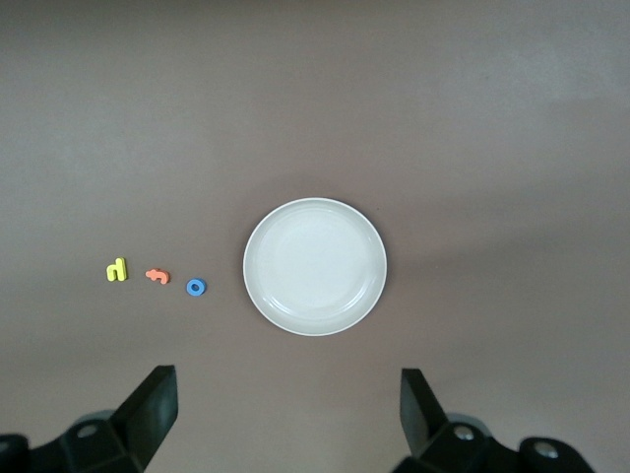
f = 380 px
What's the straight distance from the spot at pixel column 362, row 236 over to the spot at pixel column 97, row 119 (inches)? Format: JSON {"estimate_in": 15.4}
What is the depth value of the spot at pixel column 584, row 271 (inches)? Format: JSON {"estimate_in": 21.9}
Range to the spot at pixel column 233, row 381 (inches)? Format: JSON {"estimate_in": 23.0}
